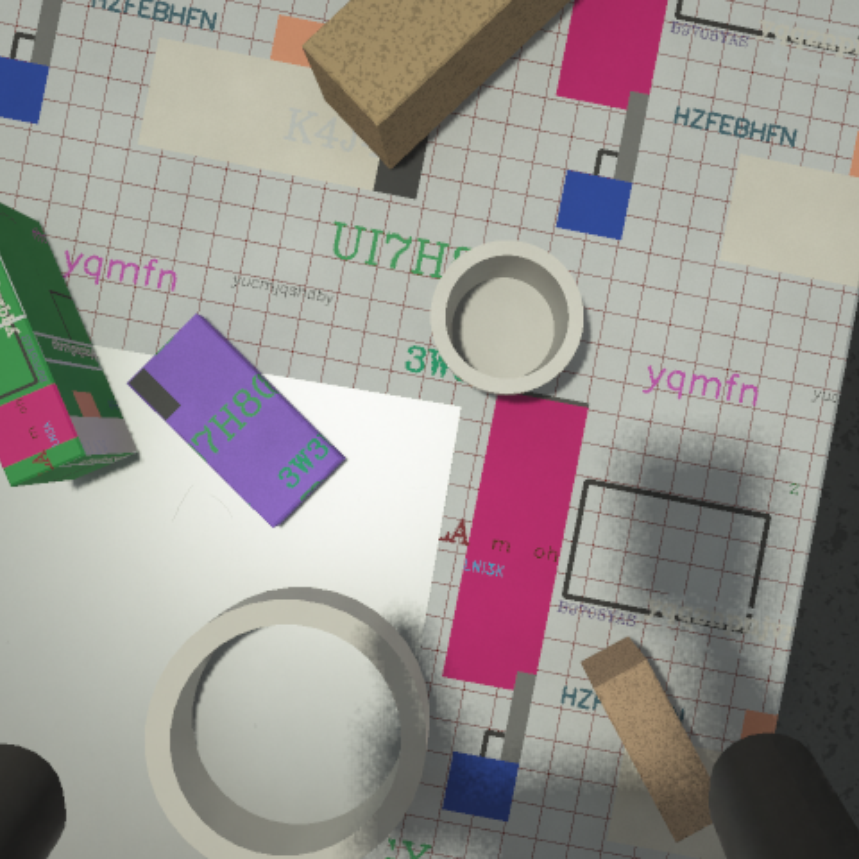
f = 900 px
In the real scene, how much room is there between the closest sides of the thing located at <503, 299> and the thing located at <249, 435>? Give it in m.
0.048

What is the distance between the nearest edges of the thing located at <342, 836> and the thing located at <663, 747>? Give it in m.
0.056

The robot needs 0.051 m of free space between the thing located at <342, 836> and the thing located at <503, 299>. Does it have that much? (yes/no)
yes

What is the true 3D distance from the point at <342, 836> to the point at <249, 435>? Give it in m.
0.138

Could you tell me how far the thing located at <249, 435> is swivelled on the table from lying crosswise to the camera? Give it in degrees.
45

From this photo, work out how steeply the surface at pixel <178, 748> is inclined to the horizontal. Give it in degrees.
89

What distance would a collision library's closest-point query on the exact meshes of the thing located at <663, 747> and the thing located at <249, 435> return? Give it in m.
0.111

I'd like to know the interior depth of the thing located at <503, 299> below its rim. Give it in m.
0.032

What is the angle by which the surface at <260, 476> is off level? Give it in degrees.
0

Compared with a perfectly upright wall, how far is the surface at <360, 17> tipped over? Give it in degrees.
90

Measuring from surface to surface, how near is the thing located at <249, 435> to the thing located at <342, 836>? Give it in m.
0.022

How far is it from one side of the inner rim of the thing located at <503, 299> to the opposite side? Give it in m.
0.039

